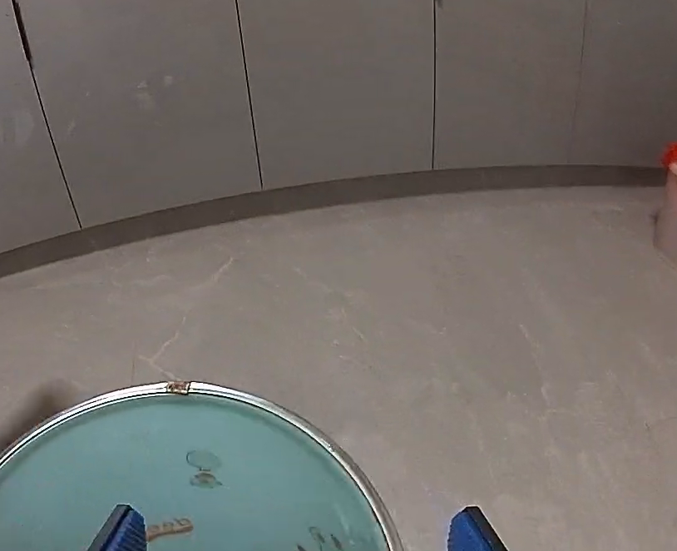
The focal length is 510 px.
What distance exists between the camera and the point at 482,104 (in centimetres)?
113.8

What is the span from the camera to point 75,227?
107.0 cm

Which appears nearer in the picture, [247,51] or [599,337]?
[599,337]

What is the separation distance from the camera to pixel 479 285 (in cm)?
97.2

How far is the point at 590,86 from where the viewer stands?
1.152 meters

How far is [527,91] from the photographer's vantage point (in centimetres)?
113.8

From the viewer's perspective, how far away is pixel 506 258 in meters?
1.049

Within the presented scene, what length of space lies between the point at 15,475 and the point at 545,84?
1278mm

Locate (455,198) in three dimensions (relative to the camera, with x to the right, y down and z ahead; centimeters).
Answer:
(28.8, -19.7, 125.0)

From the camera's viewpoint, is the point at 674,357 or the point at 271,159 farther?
the point at 271,159

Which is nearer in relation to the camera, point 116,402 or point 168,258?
point 116,402

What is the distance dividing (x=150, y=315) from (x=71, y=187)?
1.202 ft

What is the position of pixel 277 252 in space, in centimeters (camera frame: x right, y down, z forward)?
(-12.7, -4.9, 107.7)

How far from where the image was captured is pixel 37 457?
21.2 cm

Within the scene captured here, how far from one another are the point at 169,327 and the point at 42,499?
0.704 meters

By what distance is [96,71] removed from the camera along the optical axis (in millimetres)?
894

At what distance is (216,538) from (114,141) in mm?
913

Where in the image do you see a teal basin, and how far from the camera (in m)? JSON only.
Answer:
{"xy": [210, 391], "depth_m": 0.236}
